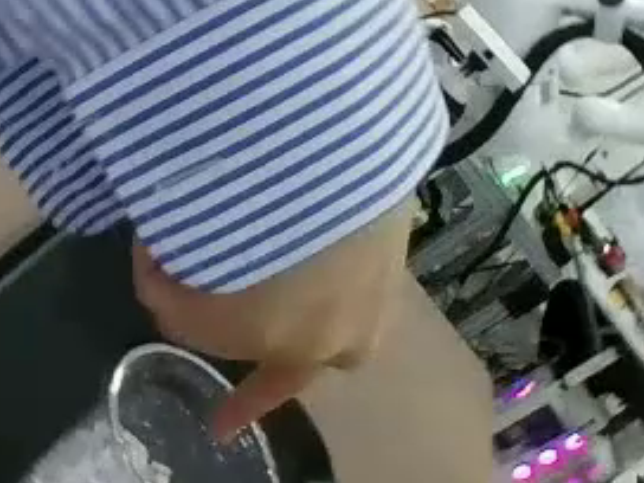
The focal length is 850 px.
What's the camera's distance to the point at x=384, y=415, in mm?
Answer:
About 728 mm.
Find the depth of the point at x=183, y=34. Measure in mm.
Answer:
About 188 mm.
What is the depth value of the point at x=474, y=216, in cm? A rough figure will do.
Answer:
About 258 cm.
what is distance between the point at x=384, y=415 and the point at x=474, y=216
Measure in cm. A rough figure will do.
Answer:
About 191 cm.
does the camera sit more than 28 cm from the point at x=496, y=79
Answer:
Yes.
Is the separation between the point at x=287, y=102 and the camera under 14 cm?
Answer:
No.
